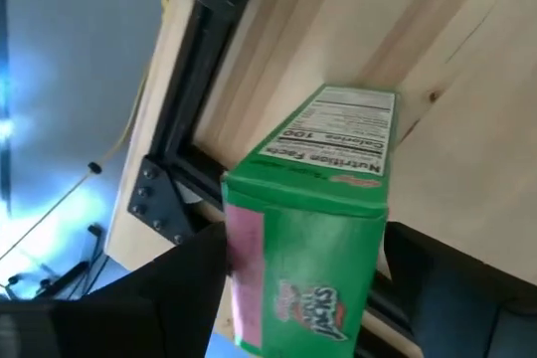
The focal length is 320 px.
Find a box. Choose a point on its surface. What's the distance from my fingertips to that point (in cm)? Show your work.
Where the fingertips would meet: pixel (312, 238), depth ≈ 11.0 cm
Box: pixel (305, 188), depth ≈ 7.7 cm
Forward = object depth - fingertip depth = 7.7 - 11.0 = -3.3 cm
Right of the fingertips ≈ -0.5 cm
Down from the fingertips ≈ -1.7 cm
Straight-line distance = √(forward² + right² + down²) = √((-3.3)² + (-0.5)² + (-1.7)²) = 3.7 cm
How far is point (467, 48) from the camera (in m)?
0.15
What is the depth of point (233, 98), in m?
0.20
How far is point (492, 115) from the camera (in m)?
0.16
